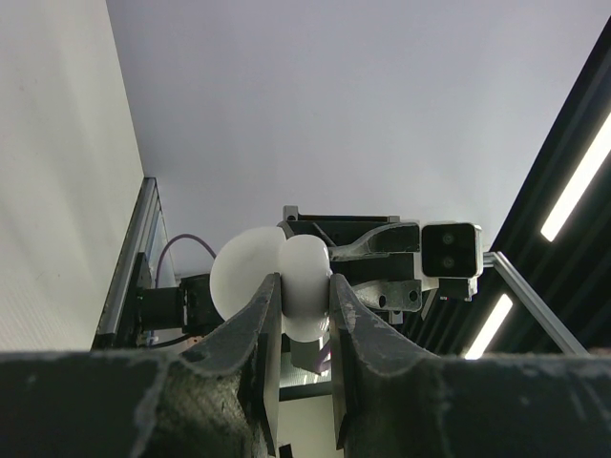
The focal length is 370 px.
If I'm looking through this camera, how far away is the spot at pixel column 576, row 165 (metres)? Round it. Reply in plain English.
The range from the camera to the spot at pixel column 576, row 165 is 1.90 m.
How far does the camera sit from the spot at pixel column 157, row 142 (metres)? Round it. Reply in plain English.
The spot at pixel column 157, row 142 lies at roughly 0.72 m from the camera.
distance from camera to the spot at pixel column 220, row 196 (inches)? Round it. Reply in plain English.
Relative to the camera, the spot at pixel column 220, row 196 sits at a depth of 32 in.
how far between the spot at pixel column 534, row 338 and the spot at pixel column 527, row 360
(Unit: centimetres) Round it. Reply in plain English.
In the real scene, the spot at pixel column 534, row 338 and the spot at pixel column 527, row 360 are separated by 292 cm, point to point.
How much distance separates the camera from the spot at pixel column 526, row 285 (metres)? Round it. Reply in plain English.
Relative to the camera, the spot at pixel column 526, row 285 sits at a depth of 1.18 m.
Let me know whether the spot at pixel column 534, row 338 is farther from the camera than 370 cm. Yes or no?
no
